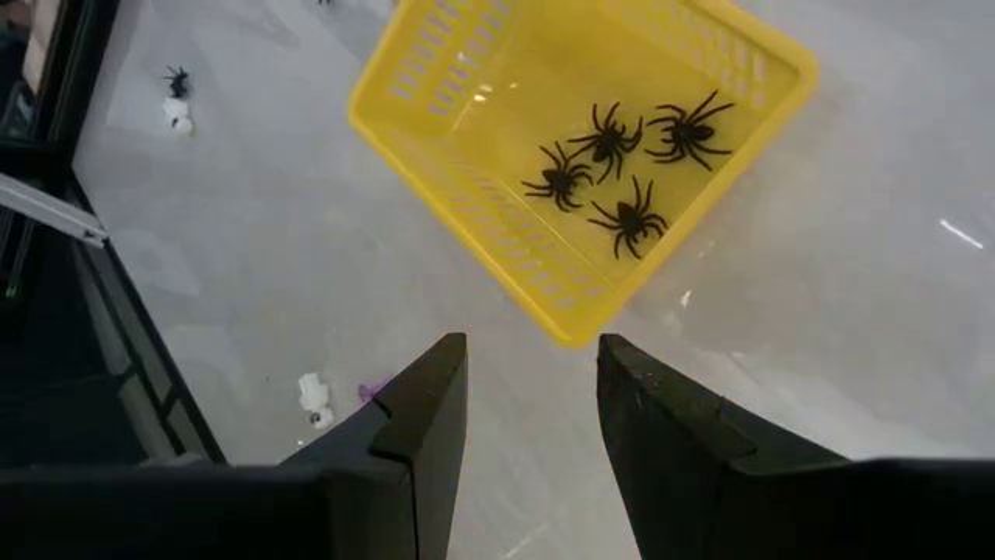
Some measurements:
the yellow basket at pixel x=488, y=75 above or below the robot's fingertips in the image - above
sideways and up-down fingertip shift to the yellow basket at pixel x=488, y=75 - left 14mm, then up 62mm
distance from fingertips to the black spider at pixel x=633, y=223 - 120mm
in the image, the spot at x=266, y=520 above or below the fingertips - below
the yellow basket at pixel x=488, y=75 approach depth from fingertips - 172mm
